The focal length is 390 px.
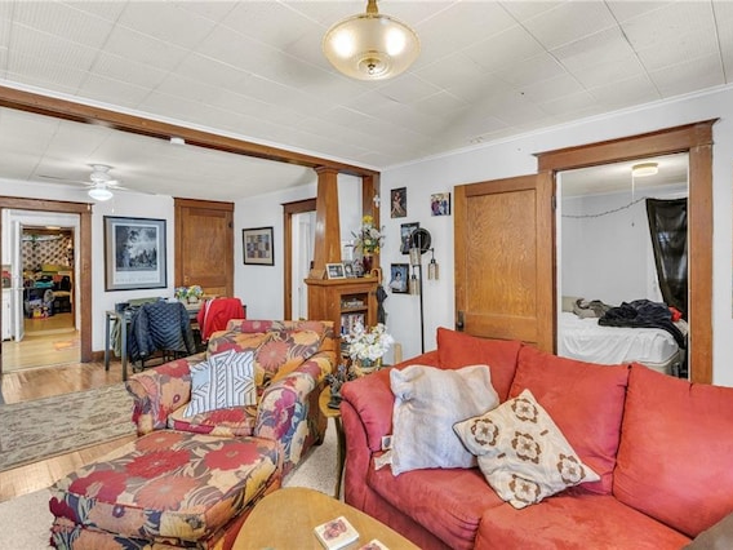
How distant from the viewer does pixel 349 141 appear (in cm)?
349

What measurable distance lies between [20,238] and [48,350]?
5.97 feet

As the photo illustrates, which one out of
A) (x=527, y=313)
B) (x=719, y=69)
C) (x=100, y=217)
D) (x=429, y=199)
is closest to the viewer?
(x=719, y=69)

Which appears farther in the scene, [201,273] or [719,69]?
[201,273]

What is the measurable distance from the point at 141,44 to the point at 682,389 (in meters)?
2.92

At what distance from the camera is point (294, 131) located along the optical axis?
10.5 feet

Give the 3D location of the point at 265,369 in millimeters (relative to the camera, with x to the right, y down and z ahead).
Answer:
(-713, 671, 2763)

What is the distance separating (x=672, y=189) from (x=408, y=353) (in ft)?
14.3

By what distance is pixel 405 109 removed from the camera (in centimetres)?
274

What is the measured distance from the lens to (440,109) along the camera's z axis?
2.74 meters

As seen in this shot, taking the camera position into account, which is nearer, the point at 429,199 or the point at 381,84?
the point at 381,84

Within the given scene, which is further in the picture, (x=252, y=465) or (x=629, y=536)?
(x=252, y=465)

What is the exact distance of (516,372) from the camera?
6.69ft

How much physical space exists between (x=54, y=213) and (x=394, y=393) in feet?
18.5

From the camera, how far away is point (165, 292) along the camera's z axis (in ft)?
20.0

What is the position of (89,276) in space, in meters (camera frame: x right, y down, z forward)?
(-3.80, 0.03, 5.46)

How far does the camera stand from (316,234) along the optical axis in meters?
4.20

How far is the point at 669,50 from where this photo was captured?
1977 millimetres

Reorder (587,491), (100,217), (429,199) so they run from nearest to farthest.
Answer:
(587,491)
(429,199)
(100,217)

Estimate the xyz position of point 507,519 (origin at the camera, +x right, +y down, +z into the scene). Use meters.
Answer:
(0.51, 0.87, 1.37)

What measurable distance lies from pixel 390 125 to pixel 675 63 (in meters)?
1.82

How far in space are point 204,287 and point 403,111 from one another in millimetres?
4855

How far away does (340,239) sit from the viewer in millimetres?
4208
